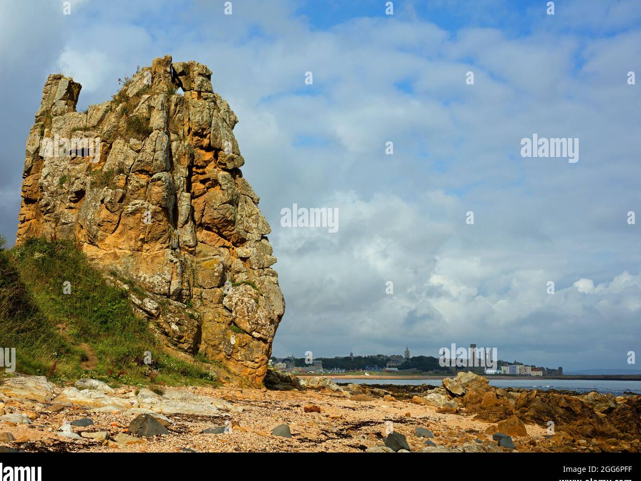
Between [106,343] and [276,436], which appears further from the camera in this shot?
[106,343]

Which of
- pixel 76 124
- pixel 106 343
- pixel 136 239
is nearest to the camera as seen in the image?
pixel 106 343

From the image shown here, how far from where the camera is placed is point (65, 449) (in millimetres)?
7616

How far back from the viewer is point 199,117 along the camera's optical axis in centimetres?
2575

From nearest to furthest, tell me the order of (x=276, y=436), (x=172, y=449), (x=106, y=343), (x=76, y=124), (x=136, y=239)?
(x=172, y=449) < (x=276, y=436) < (x=106, y=343) < (x=136, y=239) < (x=76, y=124)

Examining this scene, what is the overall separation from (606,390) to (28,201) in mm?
65542

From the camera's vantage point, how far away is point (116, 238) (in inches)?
858

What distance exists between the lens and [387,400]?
23.7 metres

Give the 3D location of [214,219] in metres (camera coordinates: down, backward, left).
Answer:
(-1.06, -24.94, 5.37)

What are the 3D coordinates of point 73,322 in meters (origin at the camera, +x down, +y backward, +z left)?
(2.93, -17.49, 8.81)

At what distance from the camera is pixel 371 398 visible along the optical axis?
77.5 feet

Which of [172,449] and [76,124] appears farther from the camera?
[76,124]

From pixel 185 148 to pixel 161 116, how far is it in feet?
6.06

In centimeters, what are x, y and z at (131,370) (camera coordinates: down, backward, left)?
(421, -1593, 613)

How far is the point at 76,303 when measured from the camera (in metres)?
18.6

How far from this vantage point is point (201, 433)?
392 inches

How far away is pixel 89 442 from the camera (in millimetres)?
8161

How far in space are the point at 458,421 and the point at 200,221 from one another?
15159 mm

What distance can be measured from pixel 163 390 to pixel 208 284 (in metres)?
8.89

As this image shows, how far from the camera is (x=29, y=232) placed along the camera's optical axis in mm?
25636

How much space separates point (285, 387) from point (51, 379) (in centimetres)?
1455

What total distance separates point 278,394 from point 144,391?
23.9ft
